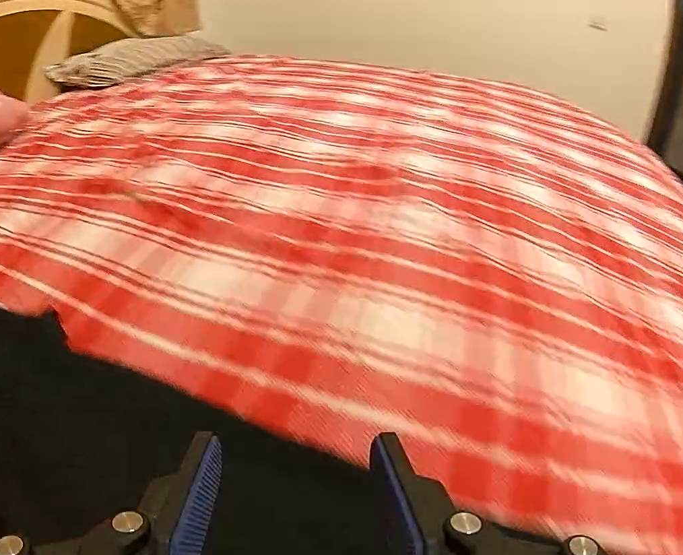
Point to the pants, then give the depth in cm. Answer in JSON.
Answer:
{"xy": [100, 397], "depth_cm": 22.7}

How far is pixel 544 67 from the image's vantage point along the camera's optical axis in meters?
1.79

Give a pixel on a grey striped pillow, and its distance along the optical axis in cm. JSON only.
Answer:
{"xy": [132, 55], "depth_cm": 111.7}

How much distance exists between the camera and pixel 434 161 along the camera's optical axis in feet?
1.88

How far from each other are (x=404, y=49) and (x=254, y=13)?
0.82 metres

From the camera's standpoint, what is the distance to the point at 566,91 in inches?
71.92

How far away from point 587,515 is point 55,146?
908mm

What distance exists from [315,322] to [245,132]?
17.49 inches

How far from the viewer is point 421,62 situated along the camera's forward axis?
6.382 feet

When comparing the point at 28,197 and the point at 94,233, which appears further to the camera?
the point at 28,197

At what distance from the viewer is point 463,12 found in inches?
68.45

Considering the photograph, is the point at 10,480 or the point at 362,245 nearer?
the point at 10,480

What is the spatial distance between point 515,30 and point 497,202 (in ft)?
6.12

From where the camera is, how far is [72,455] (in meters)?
0.20

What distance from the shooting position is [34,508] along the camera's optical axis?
0.541 ft

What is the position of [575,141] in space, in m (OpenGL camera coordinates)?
(0.557, 0.336, -0.832)

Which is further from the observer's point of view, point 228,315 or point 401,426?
point 228,315

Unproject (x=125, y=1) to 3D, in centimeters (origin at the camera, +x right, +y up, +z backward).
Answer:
(-77.6, 112.0, -118.8)

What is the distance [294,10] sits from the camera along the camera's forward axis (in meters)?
1.88
